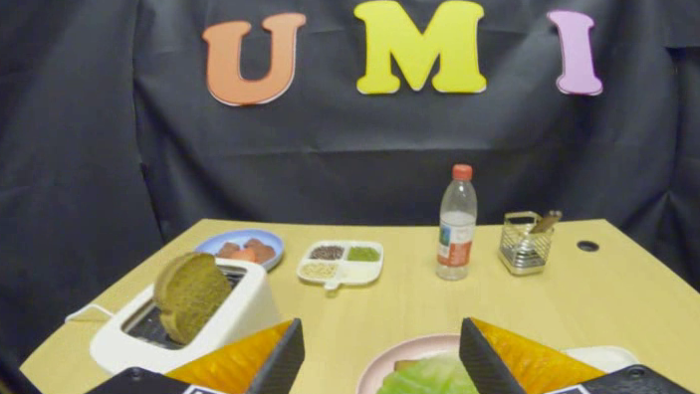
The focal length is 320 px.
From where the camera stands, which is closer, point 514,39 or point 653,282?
point 653,282

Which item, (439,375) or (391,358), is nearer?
(439,375)

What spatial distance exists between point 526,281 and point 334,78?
2.454 ft

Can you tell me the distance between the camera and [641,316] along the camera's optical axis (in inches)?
12.66

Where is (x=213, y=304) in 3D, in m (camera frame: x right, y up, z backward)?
(-0.136, -0.120, -0.277)

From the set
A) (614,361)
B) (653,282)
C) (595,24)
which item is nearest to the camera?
(614,361)

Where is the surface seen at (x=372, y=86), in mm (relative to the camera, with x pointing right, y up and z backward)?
(56, 348, -832)

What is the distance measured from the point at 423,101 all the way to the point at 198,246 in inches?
27.95

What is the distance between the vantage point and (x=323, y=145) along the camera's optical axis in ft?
2.91

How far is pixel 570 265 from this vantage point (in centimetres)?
53.7

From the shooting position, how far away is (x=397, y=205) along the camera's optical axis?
0.92 m

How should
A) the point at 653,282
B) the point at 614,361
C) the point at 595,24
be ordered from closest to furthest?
the point at 614,361 < the point at 653,282 < the point at 595,24

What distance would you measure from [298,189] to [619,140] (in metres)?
1.02

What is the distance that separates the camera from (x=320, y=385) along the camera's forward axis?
0.34m

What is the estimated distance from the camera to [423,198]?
902 millimetres

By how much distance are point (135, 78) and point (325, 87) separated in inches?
24.98

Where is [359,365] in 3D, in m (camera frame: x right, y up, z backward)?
(0.005, -0.257, -0.370)

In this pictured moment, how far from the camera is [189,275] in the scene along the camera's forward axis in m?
0.26

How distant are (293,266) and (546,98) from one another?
32.85 inches

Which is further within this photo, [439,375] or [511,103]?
[511,103]

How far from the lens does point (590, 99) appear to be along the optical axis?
72.3 cm

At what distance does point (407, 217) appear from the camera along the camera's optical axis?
92.3 centimetres

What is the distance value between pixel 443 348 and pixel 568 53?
0.93 metres
